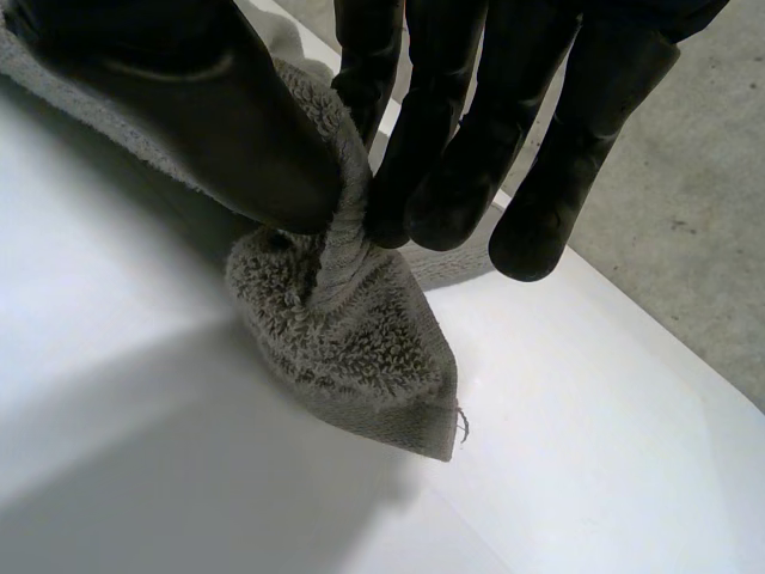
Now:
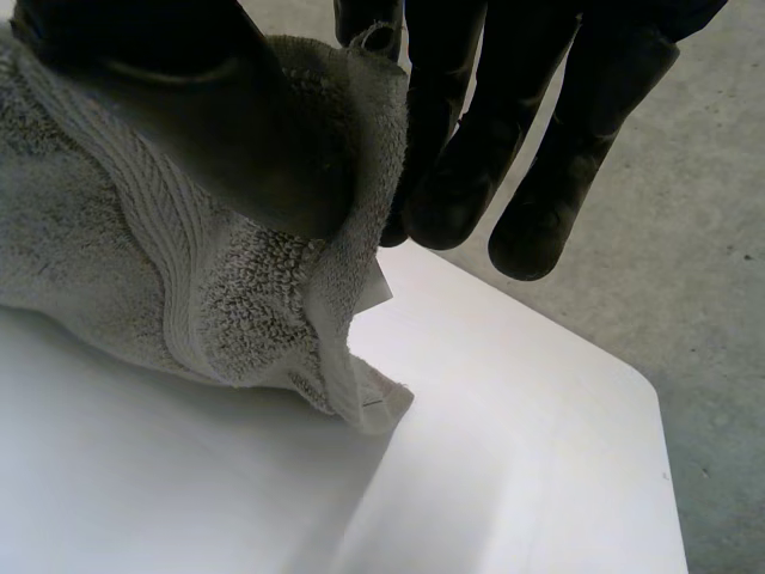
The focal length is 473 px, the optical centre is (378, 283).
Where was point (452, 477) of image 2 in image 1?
[634, 492]
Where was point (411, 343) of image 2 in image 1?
[538, 303]
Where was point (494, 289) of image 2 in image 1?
[596, 273]
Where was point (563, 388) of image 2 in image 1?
[698, 402]
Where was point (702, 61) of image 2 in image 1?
out of view
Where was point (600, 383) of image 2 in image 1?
[728, 407]
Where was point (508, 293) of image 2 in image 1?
[611, 281]
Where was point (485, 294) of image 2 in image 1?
[590, 275]
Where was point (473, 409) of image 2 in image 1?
[626, 403]
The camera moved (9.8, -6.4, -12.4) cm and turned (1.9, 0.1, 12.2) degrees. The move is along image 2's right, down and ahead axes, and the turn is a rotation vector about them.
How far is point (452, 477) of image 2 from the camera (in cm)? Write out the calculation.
Same point in image 1: (634, 492)
Lens distortion: small
Without the rotation = (634, 492) rotated by (-1.9, -0.1, -12.2) degrees = (677, 451)
Disparity in x = 677 - 452 = 225 px
Pixels from centre = 677 - 378 = 299 px
Depth = (focal length * move right - pixels from centre * move ahead) / disparity = (473 * 9.8 - 299 * (-12.4)) / 225 = (4635.4 - (-3707.6)) / 225 = 8343 / 225 = 37.1 cm
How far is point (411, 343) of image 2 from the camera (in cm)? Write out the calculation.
Same point in image 1: (538, 303)
Lens distortion: small
Without the rotation = (538, 303) rotated by (-1.9, -0.1, -12.2) degrees = (539, 284)
Disparity in x = 539 - 411 = 128 px
Pixels from centre = 539 - 378 = 161 px
Depth = (focal length * move right - pixels from centre * move ahead) / disparity = (473 * 9.8 - 161 * (-12.4)) / 128 = (4635.4 - (-1996.4)) / 128 = 6631.8 / 128 = 51.8 cm
